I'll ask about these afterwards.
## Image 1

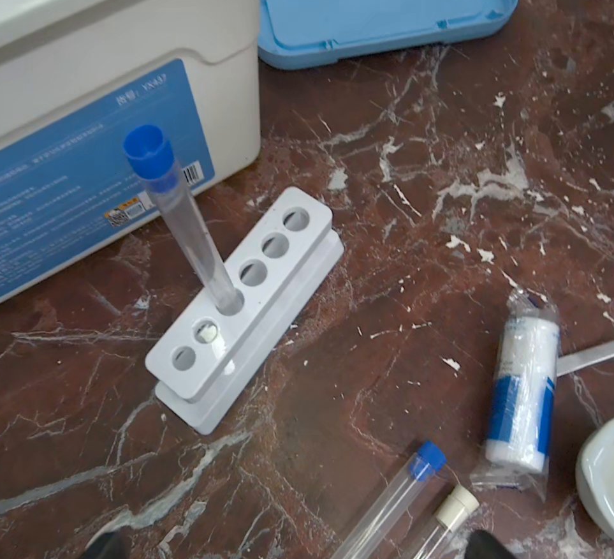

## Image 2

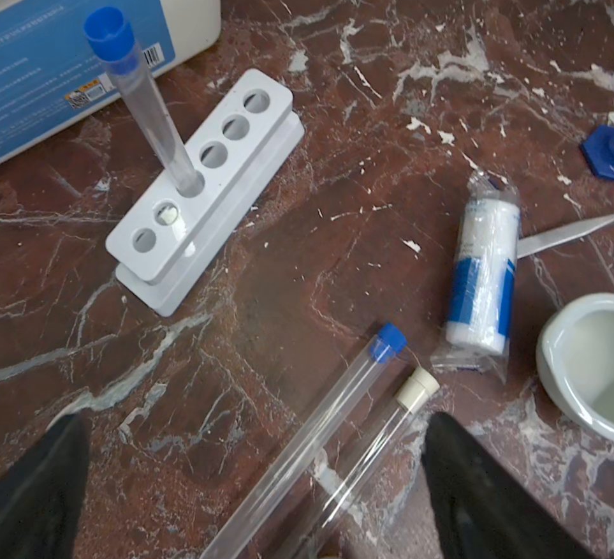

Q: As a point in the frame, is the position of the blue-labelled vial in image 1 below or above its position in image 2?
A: below
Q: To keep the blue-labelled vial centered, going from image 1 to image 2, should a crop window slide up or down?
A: up
